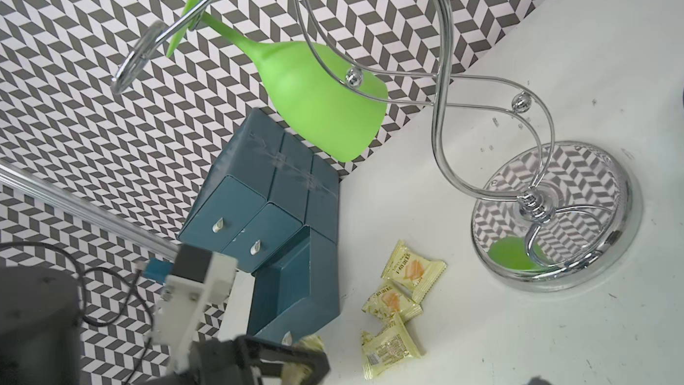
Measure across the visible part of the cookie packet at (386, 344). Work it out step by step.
Actual size ≈ 6.2 cm
Endpoints: (362, 355), (409, 334)
Size in the image = √((409 − 362)² + (355 − 334)²) = 51 px
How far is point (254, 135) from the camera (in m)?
0.603
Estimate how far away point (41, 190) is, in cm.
80.2
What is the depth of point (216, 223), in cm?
57.3
